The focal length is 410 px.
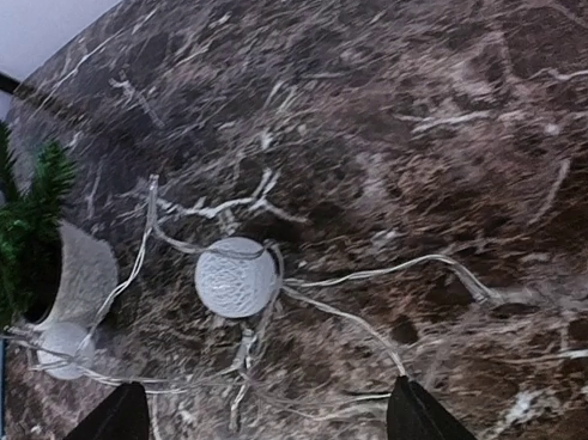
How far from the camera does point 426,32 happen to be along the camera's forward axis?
0.252 metres

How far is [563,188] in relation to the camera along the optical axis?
18.8 centimetres

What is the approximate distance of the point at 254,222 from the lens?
29.0 cm

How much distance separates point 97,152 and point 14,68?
550mm

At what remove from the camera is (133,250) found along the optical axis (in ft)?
1.162

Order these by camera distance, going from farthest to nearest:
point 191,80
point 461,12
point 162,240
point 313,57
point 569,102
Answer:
point 191,80 → point 162,240 → point 313,57 → point 461,12 → point 569,102

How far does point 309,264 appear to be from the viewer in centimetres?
25.9

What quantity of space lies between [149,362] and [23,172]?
0.453m

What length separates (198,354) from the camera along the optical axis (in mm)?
287

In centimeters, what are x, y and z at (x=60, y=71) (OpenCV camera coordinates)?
(-39.6, -25.2, 58.8)

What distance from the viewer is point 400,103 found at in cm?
25.1

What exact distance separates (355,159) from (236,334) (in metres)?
0.142

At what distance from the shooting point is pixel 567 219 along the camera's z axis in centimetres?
18.4

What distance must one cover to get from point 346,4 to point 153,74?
0.230 m

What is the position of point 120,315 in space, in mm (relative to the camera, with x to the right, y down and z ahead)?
(-157, 88, 345)

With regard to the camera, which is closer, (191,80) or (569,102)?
(569,102)

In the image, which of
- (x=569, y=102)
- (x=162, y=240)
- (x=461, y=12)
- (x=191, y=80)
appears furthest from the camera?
(x=191, y=80)

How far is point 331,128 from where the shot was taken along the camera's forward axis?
0.274 m

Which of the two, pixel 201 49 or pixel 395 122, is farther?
pixel 201 49

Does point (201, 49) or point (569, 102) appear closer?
point (569, 102)

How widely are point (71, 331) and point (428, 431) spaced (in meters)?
0.323

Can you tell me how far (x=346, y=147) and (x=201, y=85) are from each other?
0.565 feet

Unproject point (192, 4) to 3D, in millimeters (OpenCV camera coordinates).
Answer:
(-114, -246, 412)
